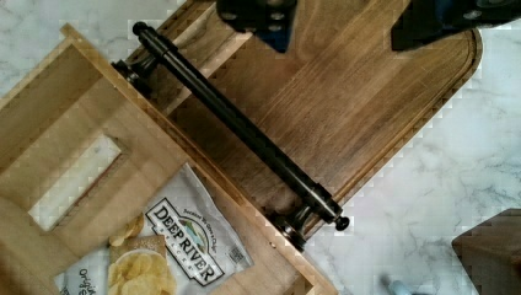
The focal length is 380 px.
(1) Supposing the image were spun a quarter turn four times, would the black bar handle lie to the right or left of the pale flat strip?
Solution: Right
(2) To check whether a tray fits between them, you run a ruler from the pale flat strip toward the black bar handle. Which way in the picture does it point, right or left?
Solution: Right
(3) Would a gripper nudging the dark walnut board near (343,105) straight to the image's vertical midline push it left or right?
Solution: Left
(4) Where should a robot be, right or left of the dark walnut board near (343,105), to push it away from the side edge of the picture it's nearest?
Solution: Right
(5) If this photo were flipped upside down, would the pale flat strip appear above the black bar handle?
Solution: Yes
